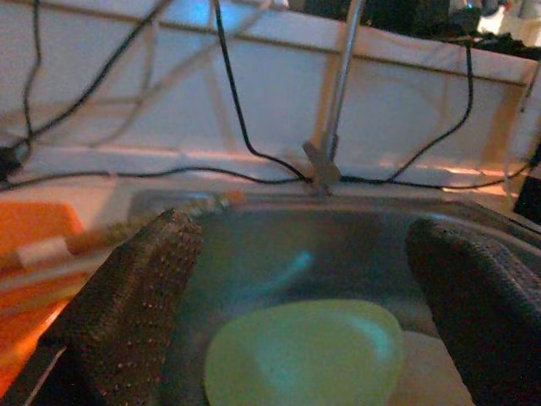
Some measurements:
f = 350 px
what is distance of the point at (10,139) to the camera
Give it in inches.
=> 16.6 inches
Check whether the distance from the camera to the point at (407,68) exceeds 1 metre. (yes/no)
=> no
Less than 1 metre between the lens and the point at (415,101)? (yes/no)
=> yes
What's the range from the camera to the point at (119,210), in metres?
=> 0.388 metres
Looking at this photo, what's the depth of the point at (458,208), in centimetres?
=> 55.4 centimetres
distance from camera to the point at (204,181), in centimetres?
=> 50.1 centimetres
